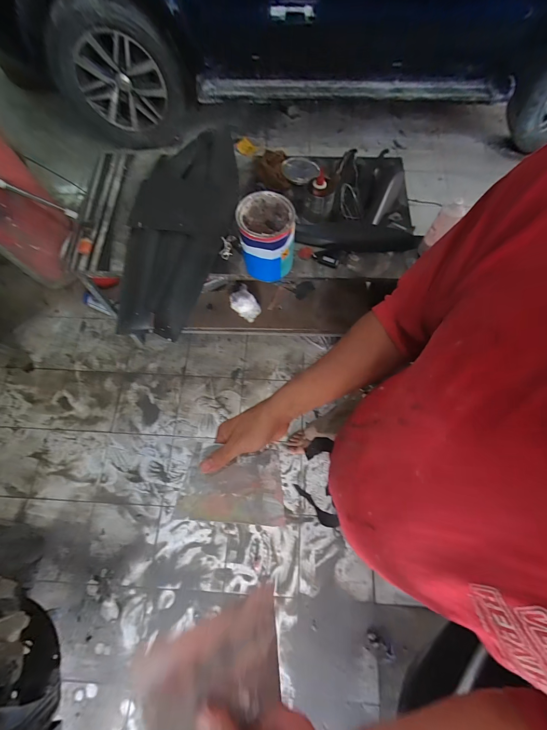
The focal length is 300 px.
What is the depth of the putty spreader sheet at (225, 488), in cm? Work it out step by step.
Edge pixels: (174, 508), (284, 508)
Physical span ≈ 14.8 cm
Span in pixels = 284 − 174 = 110 px
Depth = focal length × physical span / span in pixels = 300 × 14.8 / 110 = 40.4 cm
